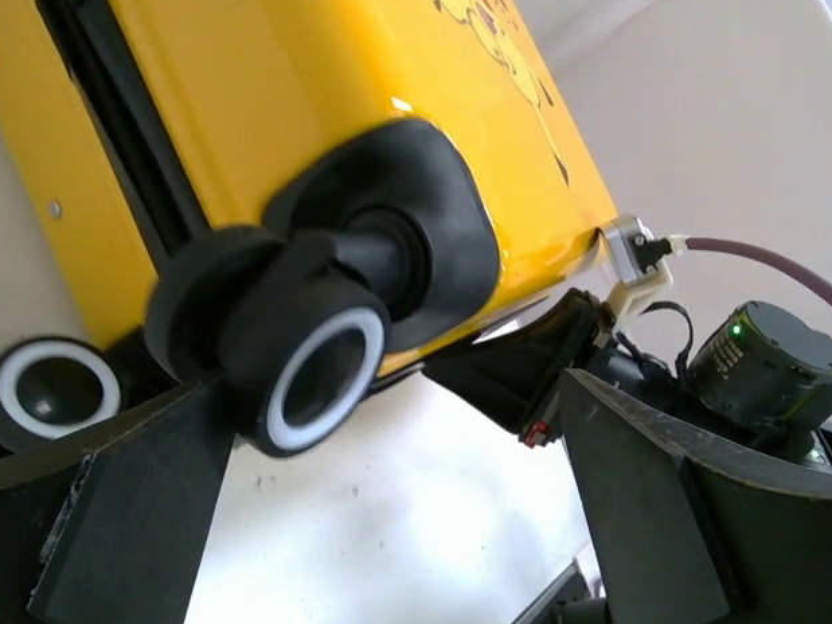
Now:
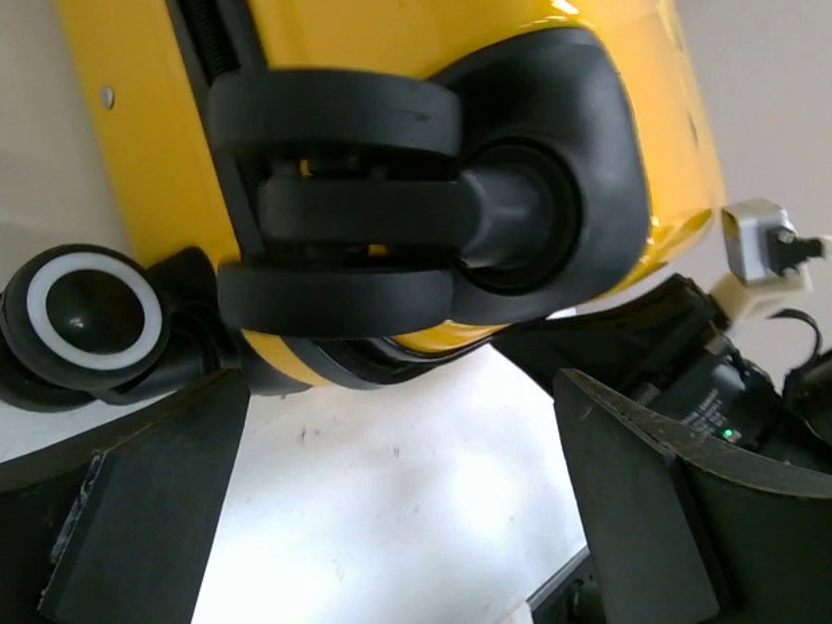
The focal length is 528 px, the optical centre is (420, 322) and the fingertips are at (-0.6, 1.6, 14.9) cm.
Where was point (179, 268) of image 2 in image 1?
[133, 348]
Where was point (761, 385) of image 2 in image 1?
[658, 372]
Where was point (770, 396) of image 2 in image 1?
[667, 380]
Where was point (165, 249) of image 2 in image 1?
[119, 332]
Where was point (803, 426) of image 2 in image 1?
[699, 402]
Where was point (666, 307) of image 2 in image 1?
[560, 316]
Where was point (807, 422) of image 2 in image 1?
[701, 398]
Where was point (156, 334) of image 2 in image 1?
[115, 403]
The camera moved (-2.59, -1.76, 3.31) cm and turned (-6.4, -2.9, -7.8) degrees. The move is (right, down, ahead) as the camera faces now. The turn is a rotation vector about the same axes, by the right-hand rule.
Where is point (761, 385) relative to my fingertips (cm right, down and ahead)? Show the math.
In image 1: (658, 372)
Lens distortion: small
Without the rotation = (658, 372) rotated by (6.4, 2.9, 7.8) degrees = (684, 348)
Parallax in x = 684 - 761 = -77 px
Pixels from centre = 684 - 420 = 264 px
Depth = (focal length · move right - pixels from centre · move ahead) / parallax = (528 · (-2.59) - 264 · 3.31) / (-77) = (-1367.52 - 873.84) / (-77) = -2241.36 / (-77) = 29.1 cm
Right of the camera ≈ 19.1 cm
Down from the camera ≈ 3.5 cm
From the fingertips = (right, down, depth) - fingertips = (19.1, 3.5, 29.1) - (-0.6, 1.6, 14.9) = (19.7, 1.9, 14.2) cm
Between the fingers? no
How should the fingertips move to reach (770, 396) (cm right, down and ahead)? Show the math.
In image 1: (667, 380)
Lens distortion: small
Without the rotation = (667, 380) rotated by (6.4, 2.9, 7.8) degrees = (691, 357)
Parallax in x = 691 - 770 = -79 px
Pixels from centre = 691 - 420 = 271 px
Depth = (focal length · move right - pixels from centre · move ahead) / parallax = (528 · (-2.59) - 271 · 3.31) / (-79) = (-1367.52 - 897.01) / (-79) = -2264.53 / (-79) = 28.7 cm
Right of the camera ≈ 19.3 cm
Down from the camera ≈ 4.1 cm
From the fingertips = (right, down, depth) - fingertips = (19.3, 4.1, 28.7) - (-0.6, 1.6, 14.9) = (19.9, 2.5, 13.8) cm
Between the fingers? no
